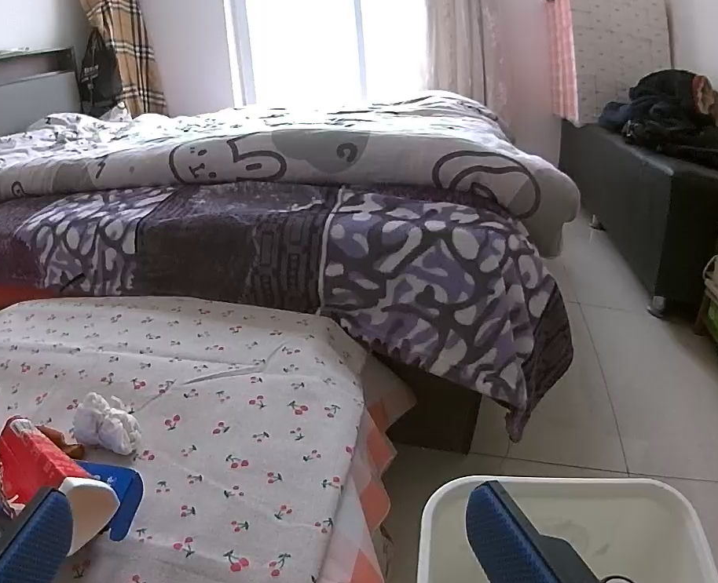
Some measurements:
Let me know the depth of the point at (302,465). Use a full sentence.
The camera sees the point at (302,465) at a depth of 0.33 m.
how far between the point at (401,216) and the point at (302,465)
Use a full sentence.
The vector from the point at (401,216) to the point at (302,465) has a length of 0.35 m.
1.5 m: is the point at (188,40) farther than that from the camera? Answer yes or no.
Yes.
